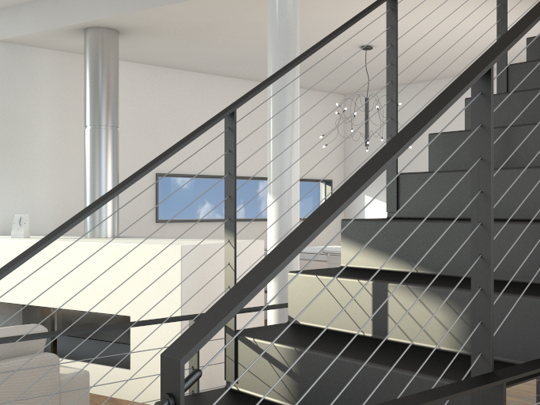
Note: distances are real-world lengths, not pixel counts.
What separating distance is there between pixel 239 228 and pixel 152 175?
3.28 ft

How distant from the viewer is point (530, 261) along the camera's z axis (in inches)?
73.6

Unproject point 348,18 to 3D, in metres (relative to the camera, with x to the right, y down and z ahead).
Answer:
(0.48, -1.13, 4.29)

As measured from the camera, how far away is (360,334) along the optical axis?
202cm

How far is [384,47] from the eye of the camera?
16.5ft

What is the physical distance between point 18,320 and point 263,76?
300 cm

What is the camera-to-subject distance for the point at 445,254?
208cm

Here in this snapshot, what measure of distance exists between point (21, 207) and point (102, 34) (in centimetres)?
142

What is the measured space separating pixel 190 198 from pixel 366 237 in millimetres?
3914

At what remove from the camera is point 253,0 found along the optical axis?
3945 millimetres

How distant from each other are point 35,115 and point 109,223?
1.17m

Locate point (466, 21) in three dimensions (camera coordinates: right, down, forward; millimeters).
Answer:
(1225, -1129, 4332)

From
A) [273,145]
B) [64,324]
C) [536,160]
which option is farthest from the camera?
[64,324]

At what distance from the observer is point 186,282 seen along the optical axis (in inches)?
143

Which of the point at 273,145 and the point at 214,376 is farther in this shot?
the point at 214,376

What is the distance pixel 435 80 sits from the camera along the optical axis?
6.31 metres

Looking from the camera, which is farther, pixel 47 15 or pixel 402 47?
pixel 402 47

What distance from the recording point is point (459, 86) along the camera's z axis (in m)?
1.36

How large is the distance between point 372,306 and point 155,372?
6.65ft

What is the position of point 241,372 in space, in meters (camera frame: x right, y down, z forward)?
(-0.08, 0.50, 2.05)

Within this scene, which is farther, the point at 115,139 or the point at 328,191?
the point at 328,191

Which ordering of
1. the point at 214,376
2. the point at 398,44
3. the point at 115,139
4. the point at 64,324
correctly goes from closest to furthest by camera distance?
1. the point at 214,376
2. the point at 64,324
3. the point at 115,139
4. the point at 398,44

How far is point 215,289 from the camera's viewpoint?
383 cm
